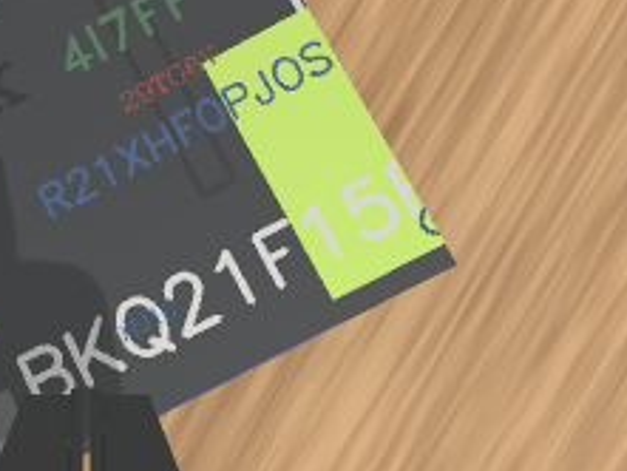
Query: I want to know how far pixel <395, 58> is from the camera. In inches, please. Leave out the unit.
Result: 8.6
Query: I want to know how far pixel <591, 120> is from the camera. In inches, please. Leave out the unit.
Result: 8.7
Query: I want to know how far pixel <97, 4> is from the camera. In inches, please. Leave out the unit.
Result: 8.0
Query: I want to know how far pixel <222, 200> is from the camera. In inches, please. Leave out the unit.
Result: 8.0
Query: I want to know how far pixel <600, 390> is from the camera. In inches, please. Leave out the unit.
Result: 8.4
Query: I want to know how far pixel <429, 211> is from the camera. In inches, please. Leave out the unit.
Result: 8.5
